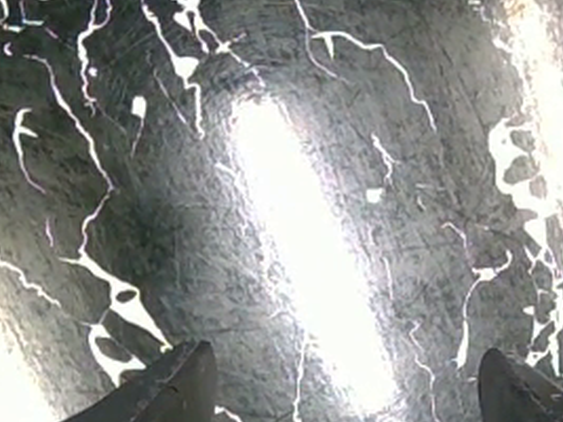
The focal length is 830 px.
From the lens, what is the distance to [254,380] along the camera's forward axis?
0.307 metres

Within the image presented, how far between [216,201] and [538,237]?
131mm

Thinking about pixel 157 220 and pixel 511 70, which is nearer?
pixel 157 220

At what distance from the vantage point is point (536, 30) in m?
0.315

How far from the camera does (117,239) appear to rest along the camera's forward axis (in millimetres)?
291

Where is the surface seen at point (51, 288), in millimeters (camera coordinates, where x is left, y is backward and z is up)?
(78, -288, -27)

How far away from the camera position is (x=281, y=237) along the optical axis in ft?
0.994

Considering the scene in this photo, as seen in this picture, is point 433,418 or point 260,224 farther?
point 433,418

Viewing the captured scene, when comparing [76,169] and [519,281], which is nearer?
[76,169]

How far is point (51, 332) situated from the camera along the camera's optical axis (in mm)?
290

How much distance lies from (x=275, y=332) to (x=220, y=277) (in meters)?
0.030

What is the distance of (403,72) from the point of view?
1.003ft

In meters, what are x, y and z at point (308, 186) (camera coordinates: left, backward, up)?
(-0.010, -0.303, 0.009)

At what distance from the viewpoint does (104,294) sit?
0.958ft

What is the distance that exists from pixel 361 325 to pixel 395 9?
0.119m

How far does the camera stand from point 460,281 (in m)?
0.320

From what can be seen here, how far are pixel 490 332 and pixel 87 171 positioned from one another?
16.7 cm

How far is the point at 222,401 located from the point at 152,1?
0.472 ft

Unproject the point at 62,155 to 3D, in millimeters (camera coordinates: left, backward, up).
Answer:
(73, -284, 18)

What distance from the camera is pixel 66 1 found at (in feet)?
0.917
